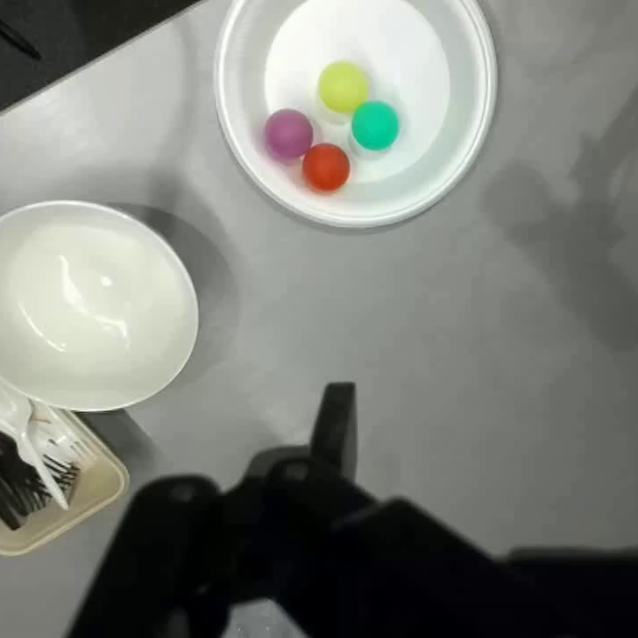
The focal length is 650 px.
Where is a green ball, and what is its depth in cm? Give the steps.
Pixel: (375, 116)
Opposite edges: (375, 101), (375, 150)
Size in pixels = 150 - 101 = 49 px
Real size ≈ 3.8 cm
Distance from the camera = focal length * real size / size in pixels = 650 * 3.8 / 49 = 50.4 cm
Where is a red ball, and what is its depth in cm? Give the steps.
Pixel: (327, 160)
Opposite edges: (326, 143), (326, 191)
Size in pixels = 191 - 143 = 48 px
Real size ≈ 3.8 cm
Distance from the camera = focal length * real size / size in pixels = 650 * 3.8 / 48 = 51.5 cm
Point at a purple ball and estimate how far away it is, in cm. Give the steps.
Pixel: (288, 131)
Opposite edges: (288, 109), (288, 160)
Size in pixels = 160 - 109 = 51 px
Real size ≈ 3.9 cm
Distance from the camera = focal length * real size / size in pixels = 650 * 3.9 / 51 = 49.7 cm
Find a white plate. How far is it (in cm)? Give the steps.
Pixel: (418, 41)
Opposite edges: (219, 113), (493, 113)
Size in pixels = 493 - 219 = 274 px
Real size ≈ 22.3 cm
Distance from the camera = focal length * real size / size in pixels = 650 * 22.3 / 274 = 52.9 cm
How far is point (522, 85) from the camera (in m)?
0.56
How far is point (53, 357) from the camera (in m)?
0.55
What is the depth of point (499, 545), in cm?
75.7
